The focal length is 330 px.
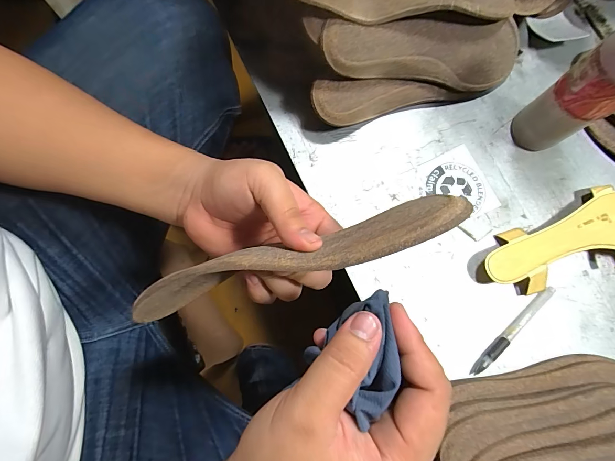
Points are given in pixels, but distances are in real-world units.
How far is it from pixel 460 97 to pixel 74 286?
0.504 m

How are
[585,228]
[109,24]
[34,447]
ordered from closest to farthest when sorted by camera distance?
[34,447]
[109,24]
[585,228]

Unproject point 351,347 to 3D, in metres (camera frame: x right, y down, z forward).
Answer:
(0.023, 0.063, 0.175)

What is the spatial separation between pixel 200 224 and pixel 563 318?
0.402 metres

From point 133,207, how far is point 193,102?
5.95 inches

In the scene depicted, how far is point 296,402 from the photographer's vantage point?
167 mm

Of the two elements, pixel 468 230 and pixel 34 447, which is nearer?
pixel 34 447

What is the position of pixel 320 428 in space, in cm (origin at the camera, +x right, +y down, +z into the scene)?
(0.7, 9.9, 16.2)

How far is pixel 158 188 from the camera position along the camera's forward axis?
27.6 centimetres

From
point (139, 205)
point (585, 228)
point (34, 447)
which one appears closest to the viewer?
point (34, 447)

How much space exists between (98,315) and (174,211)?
180 millimetres

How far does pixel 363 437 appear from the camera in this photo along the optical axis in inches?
6.90

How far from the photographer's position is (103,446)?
309 millimetres

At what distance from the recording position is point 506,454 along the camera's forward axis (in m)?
0.296

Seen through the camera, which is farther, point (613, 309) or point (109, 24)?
point (613, 309)

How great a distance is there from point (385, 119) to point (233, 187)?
252mm

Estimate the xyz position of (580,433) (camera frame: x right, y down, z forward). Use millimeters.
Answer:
(259, 193, 310)

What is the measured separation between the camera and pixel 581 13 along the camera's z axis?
450 mm

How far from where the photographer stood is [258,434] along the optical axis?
0.173 m

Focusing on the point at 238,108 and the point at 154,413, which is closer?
the point at 154,413

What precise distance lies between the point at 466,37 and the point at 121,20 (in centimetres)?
36.3

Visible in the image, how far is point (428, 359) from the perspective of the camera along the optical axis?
0.182 m

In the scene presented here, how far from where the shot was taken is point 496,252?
0.361 m
